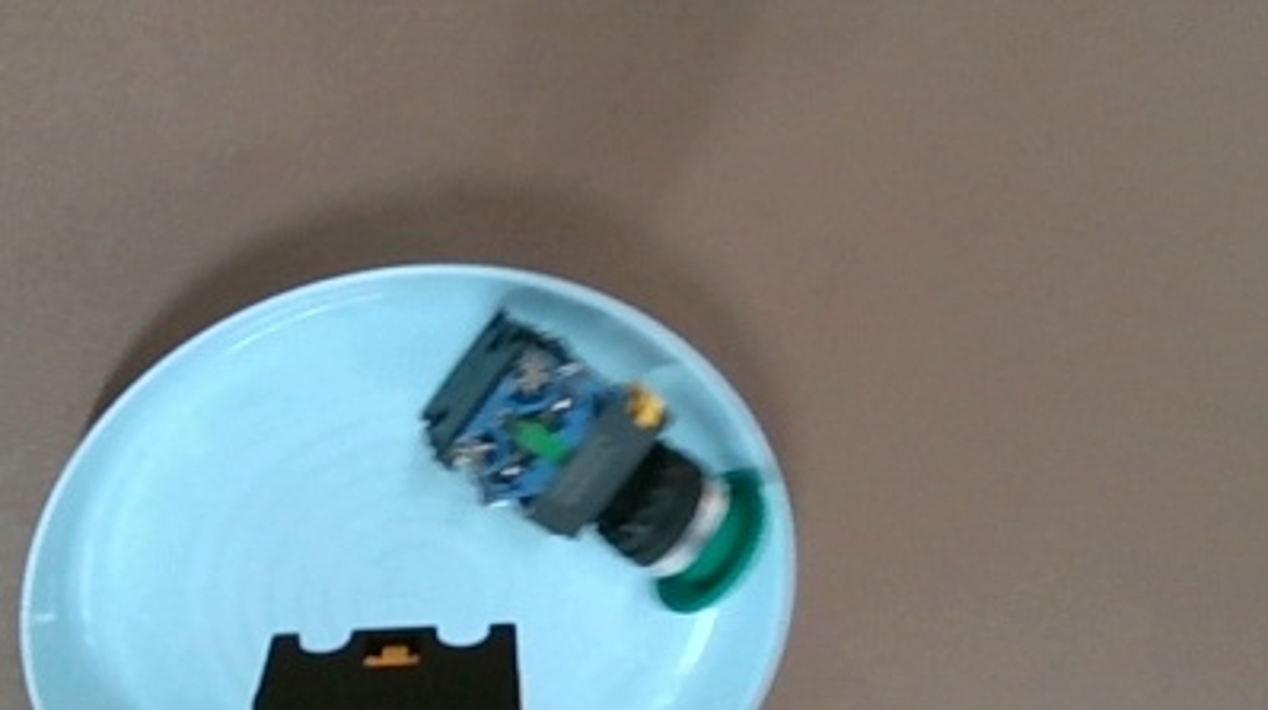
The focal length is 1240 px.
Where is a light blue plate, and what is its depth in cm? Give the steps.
Pixel: (253, 498)
Endpoints: (23, 597), (792, 542)
Span in pixels = √((792 − 23)² + (597 − 542)²) = 771 px
Real span ≈ 18.2 cm
Depth = focal length × real span ÷ span in pixels = 1240 × 18.2 ÷ 771 = 29.3 cm
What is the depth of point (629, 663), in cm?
33.4
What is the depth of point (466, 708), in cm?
13.8
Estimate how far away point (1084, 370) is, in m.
0.324
